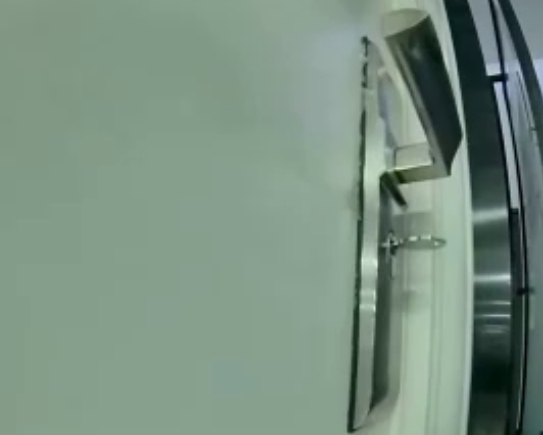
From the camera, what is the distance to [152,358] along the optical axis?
0.299ft

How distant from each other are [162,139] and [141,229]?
33 mm

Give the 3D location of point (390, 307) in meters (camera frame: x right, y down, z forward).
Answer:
(0.088, 0.064, 0.211)

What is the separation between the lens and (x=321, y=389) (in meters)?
0.150

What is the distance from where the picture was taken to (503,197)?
1.649 ft

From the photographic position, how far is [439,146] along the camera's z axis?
0.198m

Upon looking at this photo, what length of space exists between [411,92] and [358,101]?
0.086 m

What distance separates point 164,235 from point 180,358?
42 millimetres

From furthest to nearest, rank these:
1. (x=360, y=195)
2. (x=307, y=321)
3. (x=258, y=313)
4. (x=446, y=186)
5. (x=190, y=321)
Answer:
(x=446, y=186) > (x=360, y=195) > (x=307, y=321) > (x=258, y=313) > (x=190, y=321)

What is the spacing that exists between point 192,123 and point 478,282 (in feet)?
1.752

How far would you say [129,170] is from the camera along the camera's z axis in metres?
0.102

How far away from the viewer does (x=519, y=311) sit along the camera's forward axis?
1.394 ft

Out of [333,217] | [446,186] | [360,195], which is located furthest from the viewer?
[446,186]

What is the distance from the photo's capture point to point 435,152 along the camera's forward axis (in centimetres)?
20.4

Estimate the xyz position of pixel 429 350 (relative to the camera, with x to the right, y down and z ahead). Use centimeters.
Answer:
(13.3, 10.7, 21.9)

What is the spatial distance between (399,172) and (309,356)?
0.162 m

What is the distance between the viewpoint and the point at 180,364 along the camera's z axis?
0.320ft

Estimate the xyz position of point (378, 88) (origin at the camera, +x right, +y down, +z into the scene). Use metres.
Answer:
(0.086, -0.115, 0.266)

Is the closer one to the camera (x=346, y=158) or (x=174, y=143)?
(x=174, y=143)

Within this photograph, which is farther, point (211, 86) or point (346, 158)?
point (346, 158)

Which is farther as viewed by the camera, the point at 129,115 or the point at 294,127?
the point at 294,127

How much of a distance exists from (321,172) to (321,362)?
0.365 ft

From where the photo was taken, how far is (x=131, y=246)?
97 millimetres
